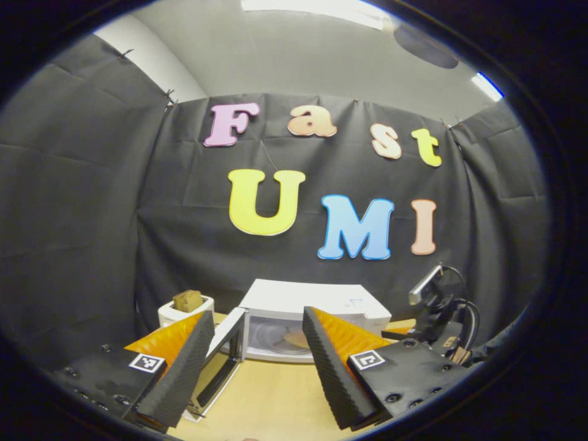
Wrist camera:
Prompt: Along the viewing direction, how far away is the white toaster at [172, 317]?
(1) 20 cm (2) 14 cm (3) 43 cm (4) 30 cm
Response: 3

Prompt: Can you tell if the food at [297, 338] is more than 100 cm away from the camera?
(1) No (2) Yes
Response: 1

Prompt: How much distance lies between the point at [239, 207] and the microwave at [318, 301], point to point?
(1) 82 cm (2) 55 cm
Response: 2

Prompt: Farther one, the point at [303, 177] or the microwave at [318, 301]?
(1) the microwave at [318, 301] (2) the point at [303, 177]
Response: 2

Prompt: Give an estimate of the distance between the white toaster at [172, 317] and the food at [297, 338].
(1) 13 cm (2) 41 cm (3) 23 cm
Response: 2

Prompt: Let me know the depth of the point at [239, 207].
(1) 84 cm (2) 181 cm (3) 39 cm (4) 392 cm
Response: 1

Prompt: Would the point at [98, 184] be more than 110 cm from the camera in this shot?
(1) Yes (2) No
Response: 2

